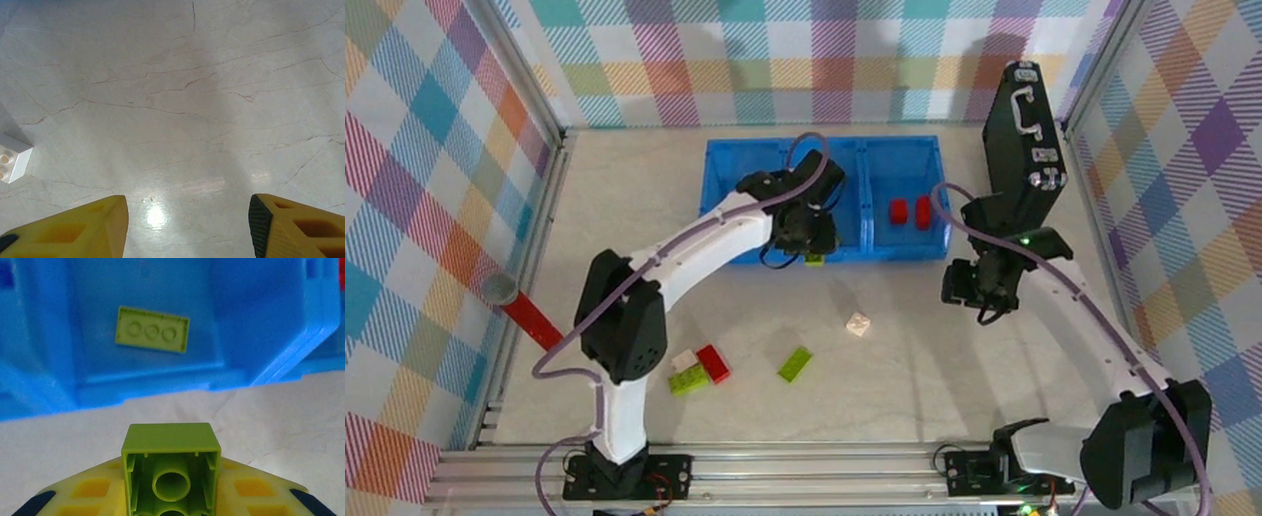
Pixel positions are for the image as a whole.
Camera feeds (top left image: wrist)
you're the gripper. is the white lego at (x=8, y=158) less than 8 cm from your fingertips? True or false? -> False
